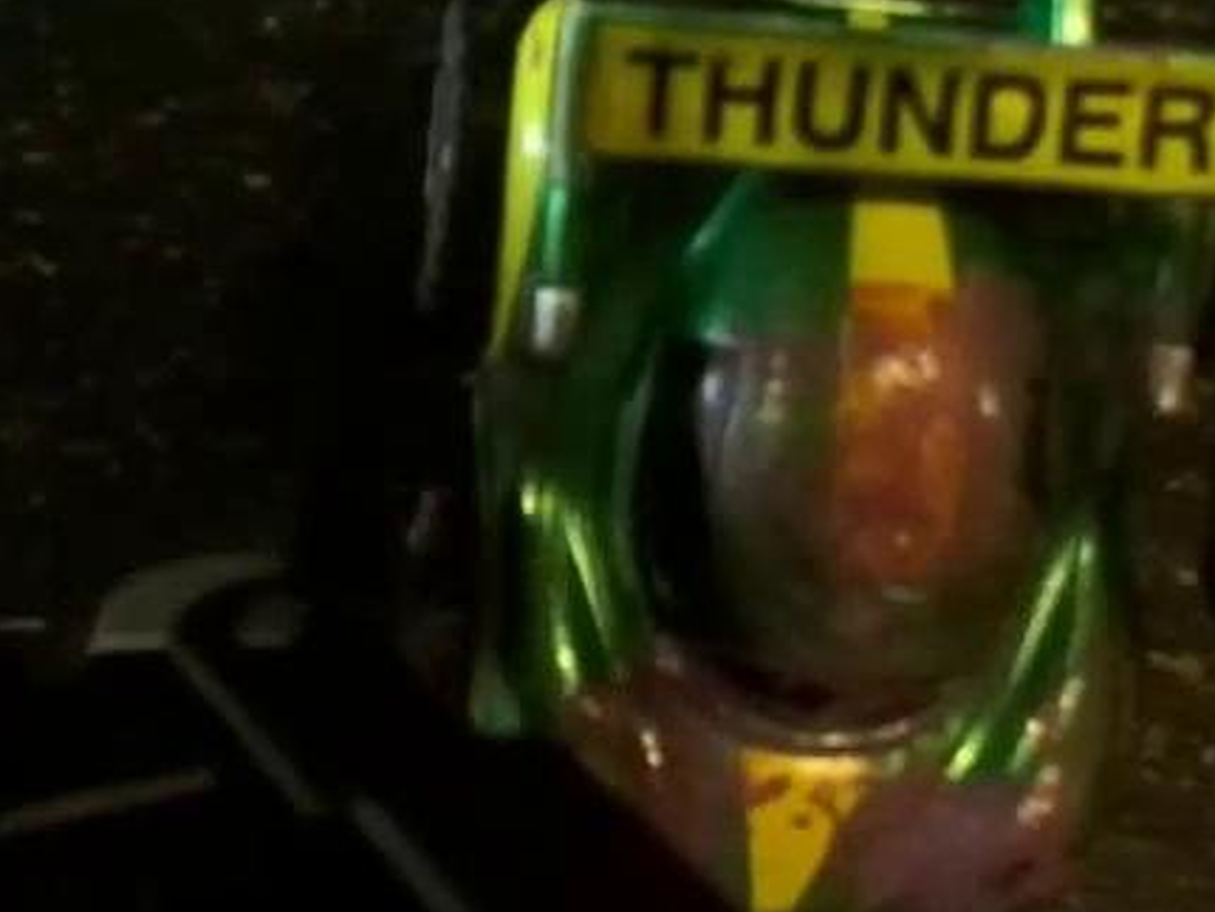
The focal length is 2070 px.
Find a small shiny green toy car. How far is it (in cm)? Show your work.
Position in the image: (874, 210)
Edges: (478, 378), (1127, 450)
Apparent size = √((1127 - 478)² + (450 - 378)²) = 653 px
True size ≈ 5.0 cm
Distance from the camera = focal length · true size / apparent size = 2070 · 5.0 / 653 = 15.8 cm
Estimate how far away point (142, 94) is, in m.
0.187
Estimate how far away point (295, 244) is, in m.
0.189
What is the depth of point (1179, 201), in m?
0.150
